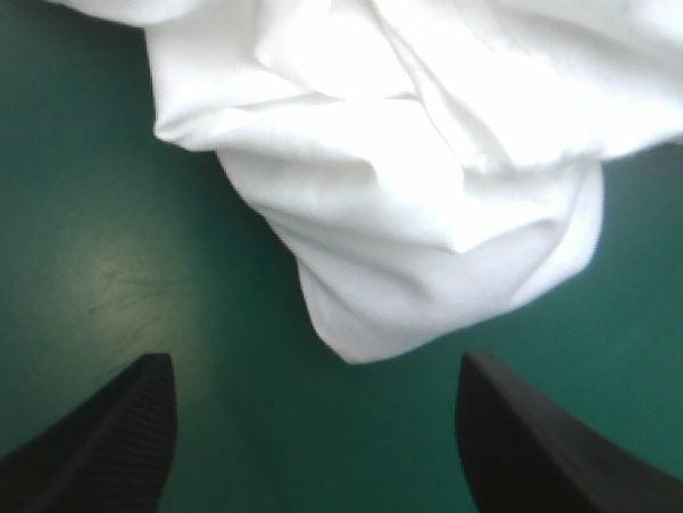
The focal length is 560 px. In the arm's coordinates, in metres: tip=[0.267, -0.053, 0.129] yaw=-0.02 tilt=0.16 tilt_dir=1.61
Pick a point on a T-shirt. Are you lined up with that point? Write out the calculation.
T-shirt: at (410, 228)
Going straight down, the gripper lands at: (321, 344)
Error right in the picture ≈ 0.019 m
Error up in the picture ≈ 0.034 m
Picture right, in the arm's axes = (cos(yaw), sin(yaw)) = (cos(-0.02), sin(-0.02)) = (1.000, -0.020)
Picture up, in the arm's axes = (-sin(yaw), cos(yaw)) = (0.020, 1.000)
Move = error right · picture right + error up · picture up = 0.019 · (1.000, -0.020) + 0.034 · (0.020, 1.000) = (0.020, 0.034) m
Goal = tip + move = (0.267, -0.053) + (0.020, 0.034) = (0.287, -0.019) m
Distance to move = √(0.020² + 0.034²) = 0.039 m
Lined up (within 0.02 m)? 0.039 ≥ 0.02, so no
